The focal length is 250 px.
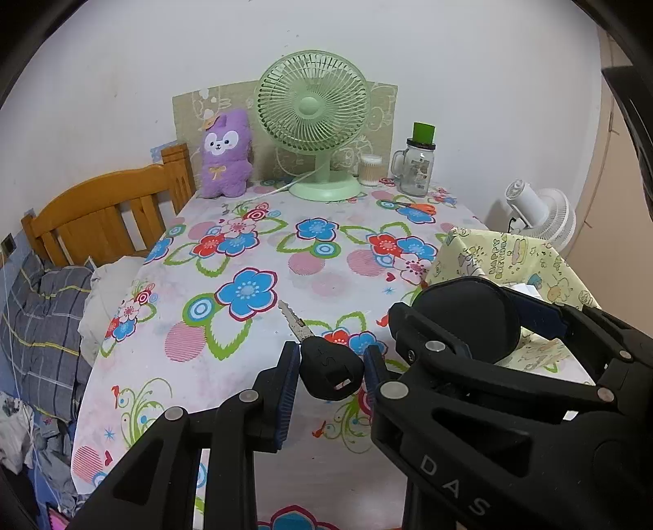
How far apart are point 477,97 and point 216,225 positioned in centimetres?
80.8

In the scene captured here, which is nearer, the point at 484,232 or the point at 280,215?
the point at 484,232

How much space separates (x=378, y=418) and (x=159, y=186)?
0.761 meters

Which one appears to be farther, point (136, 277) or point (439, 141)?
point (439, 141)

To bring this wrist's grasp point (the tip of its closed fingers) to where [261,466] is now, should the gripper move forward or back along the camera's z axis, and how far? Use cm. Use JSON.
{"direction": "forward", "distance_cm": 3.5}

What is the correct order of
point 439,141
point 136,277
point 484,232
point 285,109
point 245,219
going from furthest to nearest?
1. point 439,141
2. point 245,219
3. point 285,109
4. point 136,277
5. point 484,232

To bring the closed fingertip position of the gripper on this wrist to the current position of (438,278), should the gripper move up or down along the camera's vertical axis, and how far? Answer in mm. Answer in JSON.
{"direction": "up", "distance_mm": 43}

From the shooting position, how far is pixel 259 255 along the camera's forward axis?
376 millimetres

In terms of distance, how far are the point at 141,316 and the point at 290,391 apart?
31.1cm

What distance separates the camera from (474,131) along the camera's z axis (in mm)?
579

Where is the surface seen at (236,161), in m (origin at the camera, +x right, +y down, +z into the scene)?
(-0.217, -0.290, 0.508)

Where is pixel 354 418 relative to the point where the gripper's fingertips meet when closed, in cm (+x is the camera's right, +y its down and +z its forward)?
(2.3, 8.6, 7.3)

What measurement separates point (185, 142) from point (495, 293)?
0.743m

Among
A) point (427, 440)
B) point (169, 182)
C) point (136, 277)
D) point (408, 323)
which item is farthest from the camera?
point (169, 182)

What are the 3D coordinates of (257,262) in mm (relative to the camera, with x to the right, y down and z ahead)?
(-106, -33, 362)

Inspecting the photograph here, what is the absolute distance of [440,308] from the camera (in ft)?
0.404

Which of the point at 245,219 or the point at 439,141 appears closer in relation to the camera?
the point at 245,219

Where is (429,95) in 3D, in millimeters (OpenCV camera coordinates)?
(280, -528, 509)

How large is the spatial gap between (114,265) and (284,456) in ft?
1.989

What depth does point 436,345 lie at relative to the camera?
0.076m

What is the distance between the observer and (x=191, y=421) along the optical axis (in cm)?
6.6

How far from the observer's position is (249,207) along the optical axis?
1.659 ft

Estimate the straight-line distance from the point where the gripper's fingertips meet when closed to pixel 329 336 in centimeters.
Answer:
14.1

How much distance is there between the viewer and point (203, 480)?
129mm

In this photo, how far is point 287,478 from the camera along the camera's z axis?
160 millimetres

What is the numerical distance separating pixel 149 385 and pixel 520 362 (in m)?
0.388

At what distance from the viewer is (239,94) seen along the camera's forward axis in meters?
0.467
